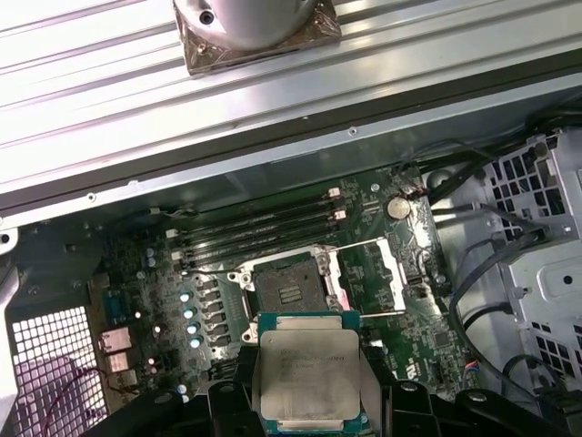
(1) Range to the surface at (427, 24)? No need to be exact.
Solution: Looks like 14 inches.
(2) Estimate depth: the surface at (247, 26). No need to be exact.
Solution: Maybe 13 inches.
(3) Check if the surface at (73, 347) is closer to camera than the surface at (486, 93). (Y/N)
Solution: N
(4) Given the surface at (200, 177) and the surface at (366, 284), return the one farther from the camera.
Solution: Looks like the surface at (366, 284).
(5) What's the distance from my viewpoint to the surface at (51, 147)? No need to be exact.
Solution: I'd estimate 14 inches.
